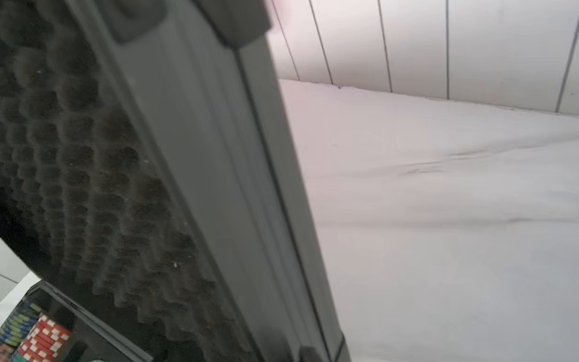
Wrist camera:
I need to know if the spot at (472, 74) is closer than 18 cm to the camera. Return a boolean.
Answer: False
